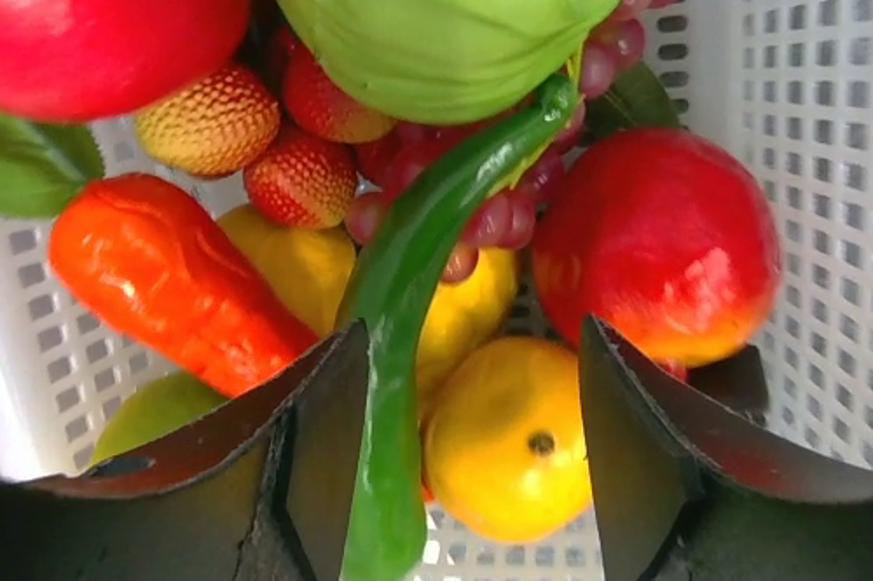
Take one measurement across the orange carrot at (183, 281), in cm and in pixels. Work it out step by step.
Physical size: about 3.7 cm
Opposite edges: (128, 336), (227, 238)
Size in pixels = sqrt((227 - 128)^2 + (336 - 238)^2) = 139 px
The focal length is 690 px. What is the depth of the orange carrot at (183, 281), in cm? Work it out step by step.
Depth = focal length * physical size / size in pixels = 690 * 3.7 / 139 = 18.4 cm
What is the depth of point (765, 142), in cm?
21.3
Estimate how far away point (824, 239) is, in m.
0.192
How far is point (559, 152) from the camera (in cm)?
20.2
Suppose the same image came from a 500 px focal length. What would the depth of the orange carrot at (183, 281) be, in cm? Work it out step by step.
Depth = focal length * physical size / size in pixels = 500 * 3.7 / 139 = 13.3 cm
